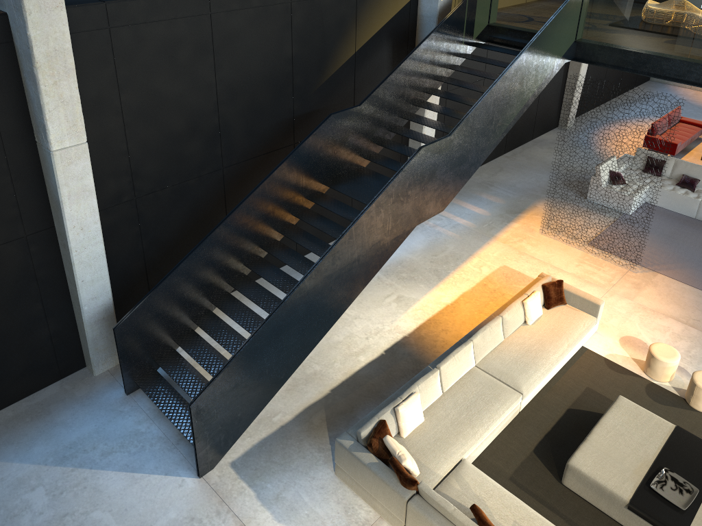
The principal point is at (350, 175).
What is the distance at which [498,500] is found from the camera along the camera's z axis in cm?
625

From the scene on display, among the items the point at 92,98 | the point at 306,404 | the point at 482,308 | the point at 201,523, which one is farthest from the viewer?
the point at 482,308

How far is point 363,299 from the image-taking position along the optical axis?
989 centimetres

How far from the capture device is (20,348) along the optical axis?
7597 millimetres

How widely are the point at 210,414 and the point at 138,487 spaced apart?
120 cm

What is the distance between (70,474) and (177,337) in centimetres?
200

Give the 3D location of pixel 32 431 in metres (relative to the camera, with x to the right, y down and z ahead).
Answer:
(-3.91, 3.16, 7.39)

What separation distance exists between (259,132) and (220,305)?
2.67 m

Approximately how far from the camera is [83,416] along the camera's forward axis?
7611 mm

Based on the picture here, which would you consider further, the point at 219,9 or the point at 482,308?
the point at 482,308

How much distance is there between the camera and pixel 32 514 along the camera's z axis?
6425 millimetres

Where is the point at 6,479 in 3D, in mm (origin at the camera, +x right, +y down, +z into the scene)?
(-3892, 3444, 6796)

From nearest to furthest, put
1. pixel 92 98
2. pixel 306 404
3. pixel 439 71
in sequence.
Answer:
pixel 92 98, pixel 306 404, pixel 439 71

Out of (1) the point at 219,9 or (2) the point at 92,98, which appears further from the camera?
(1) the point at 219,9

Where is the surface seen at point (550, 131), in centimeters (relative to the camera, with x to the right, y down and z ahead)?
(563, -122, 1695)

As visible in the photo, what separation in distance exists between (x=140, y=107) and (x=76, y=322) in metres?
3.01

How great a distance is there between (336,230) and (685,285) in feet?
20.8

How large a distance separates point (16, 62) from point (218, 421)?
453 cm

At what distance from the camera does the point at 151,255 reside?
858 cm

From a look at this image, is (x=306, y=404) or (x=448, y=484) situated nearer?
(x=448, y=484)

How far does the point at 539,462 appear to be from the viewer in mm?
7122

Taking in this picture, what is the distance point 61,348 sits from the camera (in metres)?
8.01

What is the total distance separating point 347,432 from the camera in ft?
22.1
